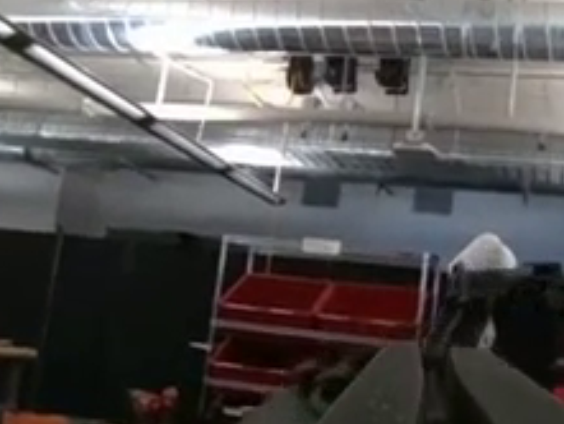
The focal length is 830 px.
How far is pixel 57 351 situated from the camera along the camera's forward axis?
14.180 ft

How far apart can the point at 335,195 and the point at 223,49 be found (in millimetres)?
1451

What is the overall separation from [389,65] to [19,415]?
8.058 feet

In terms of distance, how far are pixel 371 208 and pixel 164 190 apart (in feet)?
4.245

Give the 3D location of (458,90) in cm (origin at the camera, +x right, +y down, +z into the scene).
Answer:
(96.9, -66.3, 448.0)

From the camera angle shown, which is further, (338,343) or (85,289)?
(85,289)

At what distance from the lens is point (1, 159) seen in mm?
5439

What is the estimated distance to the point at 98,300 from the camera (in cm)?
444.4

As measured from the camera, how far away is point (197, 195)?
17.094ft

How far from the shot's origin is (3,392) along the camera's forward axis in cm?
403.1

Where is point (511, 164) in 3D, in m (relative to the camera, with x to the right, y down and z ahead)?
(1.322, -0.271, 4.652)

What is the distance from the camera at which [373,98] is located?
15.466 ft

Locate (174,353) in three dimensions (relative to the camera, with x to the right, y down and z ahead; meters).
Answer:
(-0.529, 0.716, 4.223)

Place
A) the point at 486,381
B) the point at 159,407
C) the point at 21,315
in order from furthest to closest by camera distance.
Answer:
the point at 21,315, the point at 159,407, the point at 486,381

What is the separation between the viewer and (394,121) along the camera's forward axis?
4.700m

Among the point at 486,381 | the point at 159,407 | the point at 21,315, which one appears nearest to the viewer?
the point at 486,381

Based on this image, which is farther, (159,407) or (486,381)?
(159,407)

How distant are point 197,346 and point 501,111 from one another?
2103 millimetres

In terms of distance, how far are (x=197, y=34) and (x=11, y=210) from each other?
2074 millimetres

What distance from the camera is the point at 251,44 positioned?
3877 millimetres

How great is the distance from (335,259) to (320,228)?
11.09 inches

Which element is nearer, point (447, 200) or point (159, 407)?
point (159, 407)

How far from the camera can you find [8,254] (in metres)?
4.694
